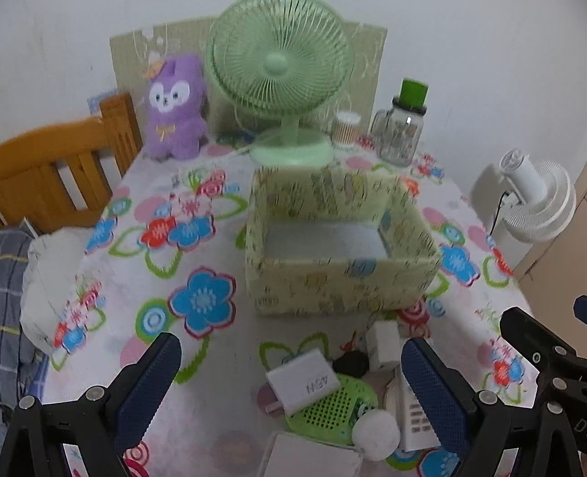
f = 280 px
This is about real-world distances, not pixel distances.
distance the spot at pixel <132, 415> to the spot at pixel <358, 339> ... 27.1cm
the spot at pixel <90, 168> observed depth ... 57.9cm
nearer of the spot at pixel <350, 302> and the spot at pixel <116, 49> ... the spot at pixel <350, 302>
